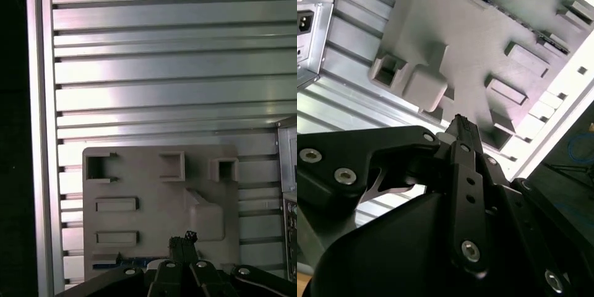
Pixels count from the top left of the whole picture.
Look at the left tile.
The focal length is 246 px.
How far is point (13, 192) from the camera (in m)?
1.15
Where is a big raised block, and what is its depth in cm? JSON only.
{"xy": [208, 216], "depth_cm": 20.5}
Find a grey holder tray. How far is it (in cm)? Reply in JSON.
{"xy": [154, 185], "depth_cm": 34.2}
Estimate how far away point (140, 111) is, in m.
0.35
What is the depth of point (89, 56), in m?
0.35
